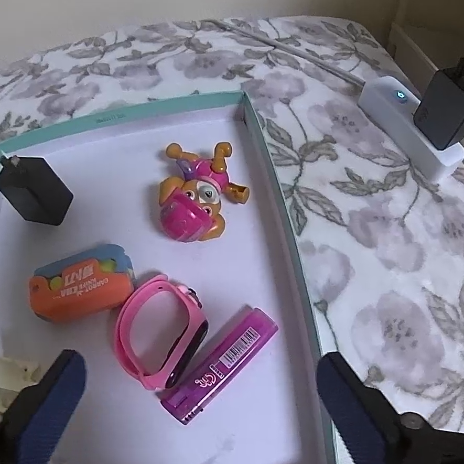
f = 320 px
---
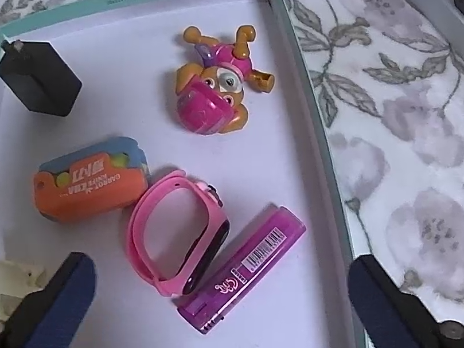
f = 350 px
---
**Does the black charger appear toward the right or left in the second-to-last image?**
left

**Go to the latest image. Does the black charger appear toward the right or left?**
left

